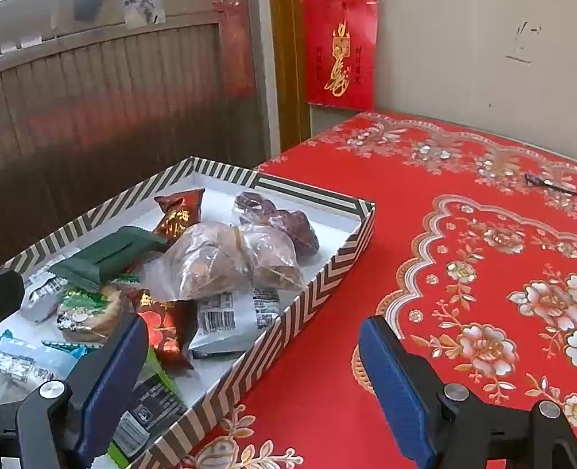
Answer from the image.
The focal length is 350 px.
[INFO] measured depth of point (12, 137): 33.7 cm
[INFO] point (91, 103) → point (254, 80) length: 37.9 cm
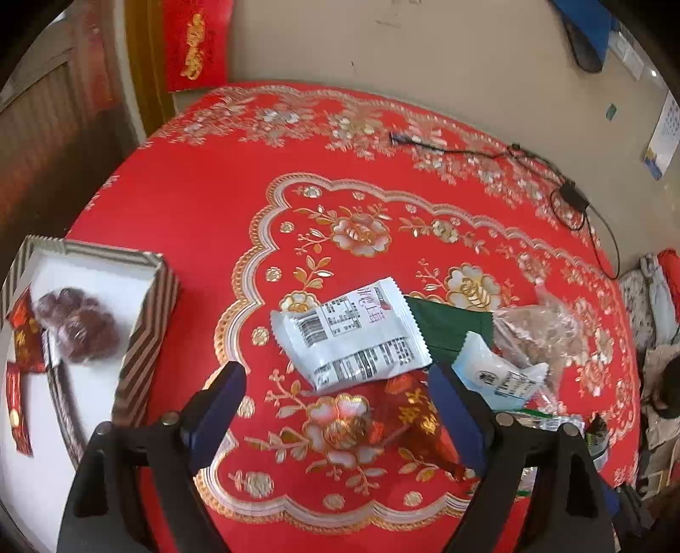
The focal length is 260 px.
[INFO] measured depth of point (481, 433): 6.2 cm
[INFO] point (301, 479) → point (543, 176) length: 63.0 cm
